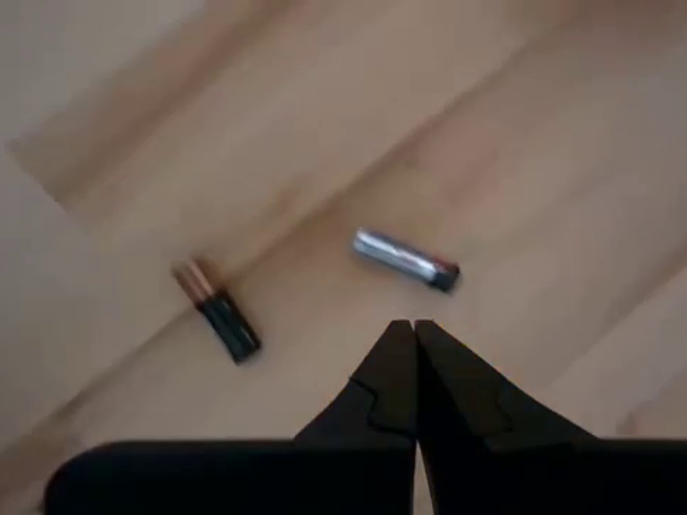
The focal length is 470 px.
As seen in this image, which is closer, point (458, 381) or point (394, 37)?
point (458, 381)

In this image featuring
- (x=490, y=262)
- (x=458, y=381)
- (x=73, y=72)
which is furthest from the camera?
(x=490, y=262)

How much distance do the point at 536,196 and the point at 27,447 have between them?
0.819ft

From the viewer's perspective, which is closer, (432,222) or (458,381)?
(458,381)

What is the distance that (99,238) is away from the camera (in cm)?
19.4

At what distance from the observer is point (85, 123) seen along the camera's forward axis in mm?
188

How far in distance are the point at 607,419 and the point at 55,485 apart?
0.868 feet

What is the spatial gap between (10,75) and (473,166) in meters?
0.19

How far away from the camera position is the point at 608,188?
220mm

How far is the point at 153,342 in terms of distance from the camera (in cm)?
20.1

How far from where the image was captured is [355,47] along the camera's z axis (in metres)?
0.20

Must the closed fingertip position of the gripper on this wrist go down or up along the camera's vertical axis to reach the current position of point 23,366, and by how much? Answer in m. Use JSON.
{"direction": "down", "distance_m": 0.025}

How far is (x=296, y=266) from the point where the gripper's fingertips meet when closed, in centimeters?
10.4

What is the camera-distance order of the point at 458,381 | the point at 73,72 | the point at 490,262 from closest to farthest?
the point at 458,381, the point at 73,72, the point at 490,262

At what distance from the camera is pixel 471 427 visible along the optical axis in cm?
6.0

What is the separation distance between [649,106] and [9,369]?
1.022ft

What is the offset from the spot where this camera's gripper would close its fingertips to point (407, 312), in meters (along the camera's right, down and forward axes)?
(0.014, 0.006, 0.106)

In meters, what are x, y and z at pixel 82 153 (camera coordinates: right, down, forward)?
(-0.104, -0.041, 0.189)

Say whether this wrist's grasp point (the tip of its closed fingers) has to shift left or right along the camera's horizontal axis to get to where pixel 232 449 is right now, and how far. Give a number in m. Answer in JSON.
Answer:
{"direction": "left", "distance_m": 0.024}

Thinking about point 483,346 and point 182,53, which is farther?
point 483,346

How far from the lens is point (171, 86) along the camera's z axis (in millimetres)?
191

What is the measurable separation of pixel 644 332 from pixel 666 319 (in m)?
0.01

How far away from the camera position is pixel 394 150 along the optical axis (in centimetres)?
20.5

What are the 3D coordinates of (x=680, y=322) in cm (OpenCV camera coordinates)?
(17.8, 3.4, 23.4)

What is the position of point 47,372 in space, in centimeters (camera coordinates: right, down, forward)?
(-12.3, 4.8, 19.7)

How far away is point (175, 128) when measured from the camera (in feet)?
0.63

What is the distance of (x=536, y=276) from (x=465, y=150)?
70 mm
